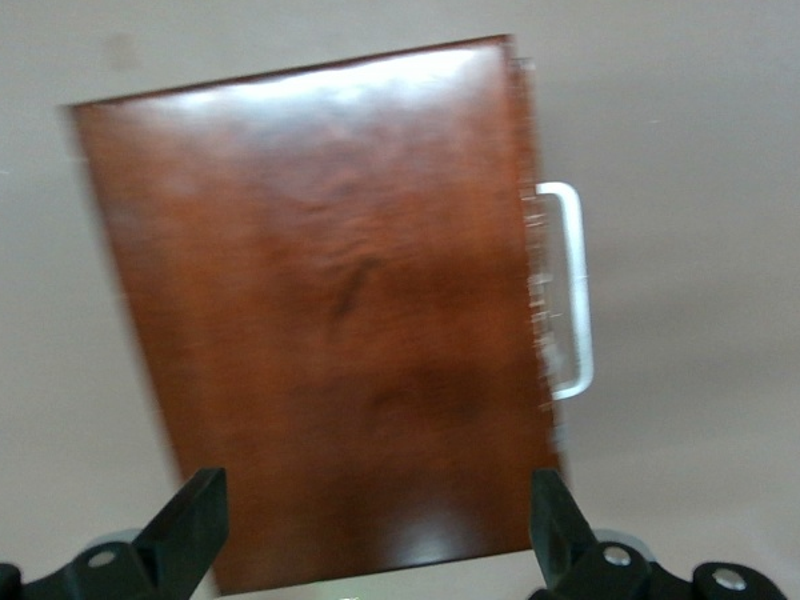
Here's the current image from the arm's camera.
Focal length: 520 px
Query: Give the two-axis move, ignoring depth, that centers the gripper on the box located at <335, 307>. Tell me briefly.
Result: Slide 38 millimeters left and 35 millimeters up.
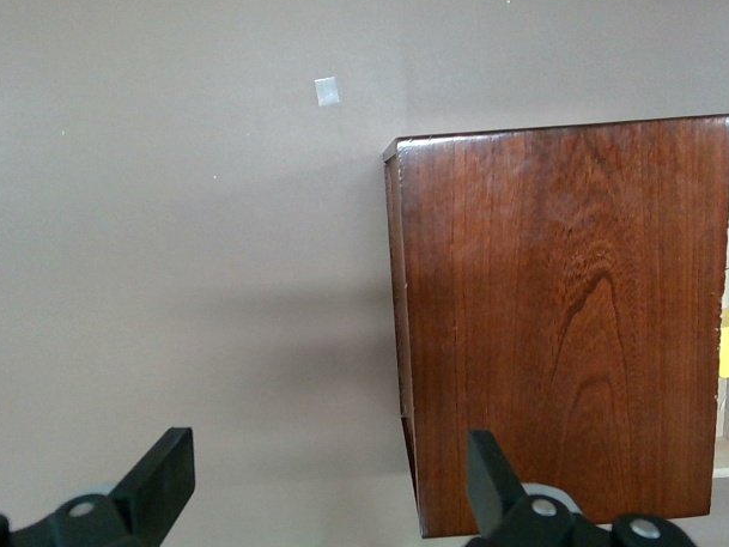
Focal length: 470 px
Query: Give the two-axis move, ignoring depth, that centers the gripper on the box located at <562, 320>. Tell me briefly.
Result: Slide 171 millimeters right and 0 millimeters up.
